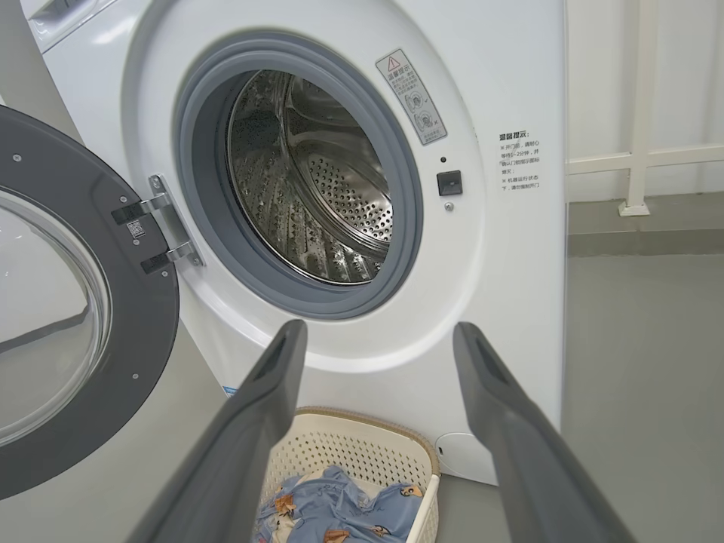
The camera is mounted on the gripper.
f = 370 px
Operator: Estimate the real-world distance between point [600, 455] and point [118, 457]. (Unit: centimeters) No need to be exact.
Robot: 91
Operator: Let me check the distance from point [587, 385] to point [502, 216]. (Unit: centimeters) No need to be exact.
Robot: 49
Operator: Could you work out the distance between point [665, 176] and point [146, 455], in centimeters? No need to be exact.
Robot: 146
Operator: How far from the camera would you say point [600, 455] is, in centimeters? No need to be exact.
Robot: 53
Operator: closest to cam between point [502, 216] and point [146, 455]?
Robot: point [502, 216]
Operator: Need depth of point [118, 457] from the camera. (Unit: centimeters) No need to be exact.
Robot: 77
